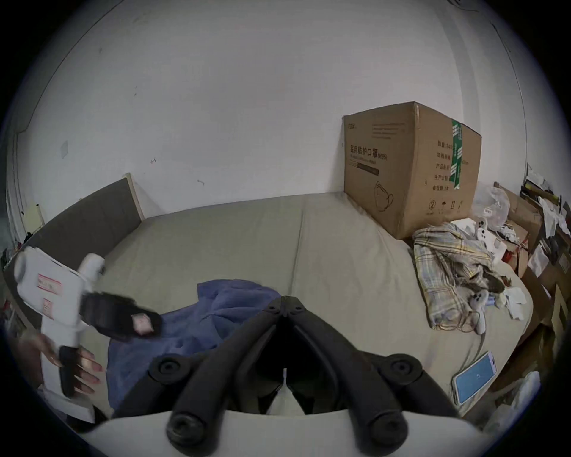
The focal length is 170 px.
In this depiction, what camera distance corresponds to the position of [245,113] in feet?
2.641

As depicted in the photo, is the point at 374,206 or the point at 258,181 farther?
the point at 258,181

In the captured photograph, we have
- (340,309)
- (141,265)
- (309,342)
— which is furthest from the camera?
(141,265)

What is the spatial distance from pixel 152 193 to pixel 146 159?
253 mm

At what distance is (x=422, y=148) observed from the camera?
0.388m

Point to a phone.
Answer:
(474,376)

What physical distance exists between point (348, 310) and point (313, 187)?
85.1cm

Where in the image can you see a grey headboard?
(82,221)

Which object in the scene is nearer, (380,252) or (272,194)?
(380,252)

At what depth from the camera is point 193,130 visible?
2.651 feet

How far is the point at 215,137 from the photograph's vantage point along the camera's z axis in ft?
2.791

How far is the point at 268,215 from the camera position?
31.79 inches

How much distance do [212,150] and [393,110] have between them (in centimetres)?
94.7

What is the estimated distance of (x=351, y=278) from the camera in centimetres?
42.0

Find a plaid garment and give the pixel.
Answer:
(448,271)

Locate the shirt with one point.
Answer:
(221,303)

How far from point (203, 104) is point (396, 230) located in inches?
46.57

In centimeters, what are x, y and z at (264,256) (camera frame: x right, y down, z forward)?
(-6.7, 8.9, 53.4)

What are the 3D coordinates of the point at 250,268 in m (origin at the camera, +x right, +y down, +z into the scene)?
(-0.105, 0.118, 0.491)

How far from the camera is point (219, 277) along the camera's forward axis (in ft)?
1.514

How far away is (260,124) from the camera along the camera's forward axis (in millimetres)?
845
